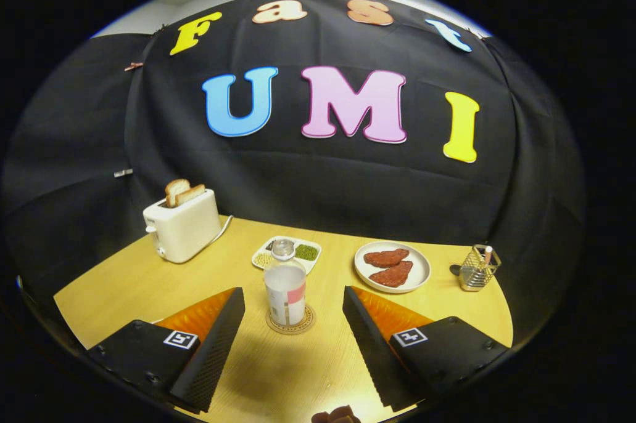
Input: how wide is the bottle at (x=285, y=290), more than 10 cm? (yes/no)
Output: no
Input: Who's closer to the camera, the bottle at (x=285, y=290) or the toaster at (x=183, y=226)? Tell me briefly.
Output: Going with the bottle.
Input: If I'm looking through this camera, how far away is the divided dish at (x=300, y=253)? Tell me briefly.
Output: 50 cm from the camera.
